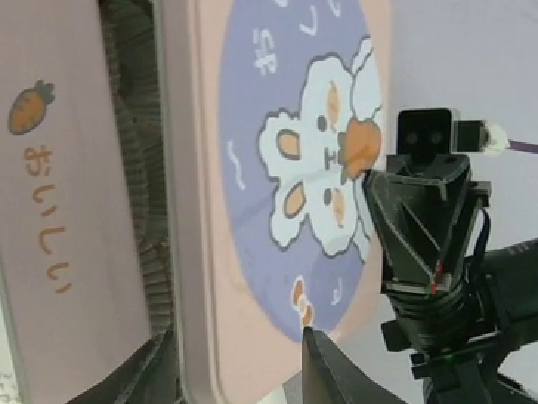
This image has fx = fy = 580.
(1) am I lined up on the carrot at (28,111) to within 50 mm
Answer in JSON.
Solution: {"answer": false}
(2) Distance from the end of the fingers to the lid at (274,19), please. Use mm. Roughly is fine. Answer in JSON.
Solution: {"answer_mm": 124}
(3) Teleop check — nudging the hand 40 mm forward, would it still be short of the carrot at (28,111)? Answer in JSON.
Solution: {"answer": true}
